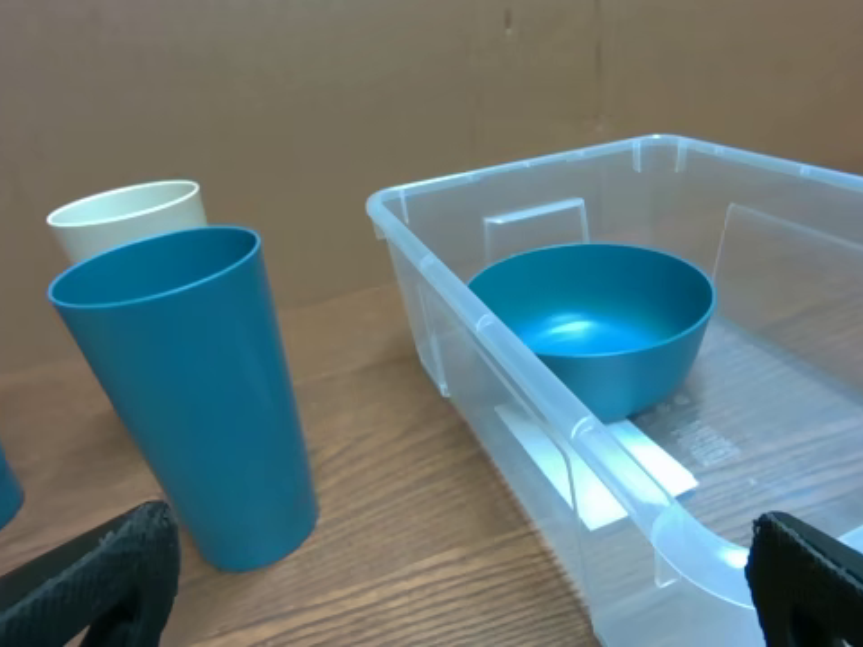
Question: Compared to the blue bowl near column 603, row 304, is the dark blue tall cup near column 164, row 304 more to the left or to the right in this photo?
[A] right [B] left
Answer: B

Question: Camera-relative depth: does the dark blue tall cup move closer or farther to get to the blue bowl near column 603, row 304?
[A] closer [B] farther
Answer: B

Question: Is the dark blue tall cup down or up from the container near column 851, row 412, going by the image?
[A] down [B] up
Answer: B

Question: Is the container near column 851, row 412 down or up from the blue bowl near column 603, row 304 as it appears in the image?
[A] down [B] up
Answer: A

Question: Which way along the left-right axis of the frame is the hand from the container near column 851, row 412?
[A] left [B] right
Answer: A

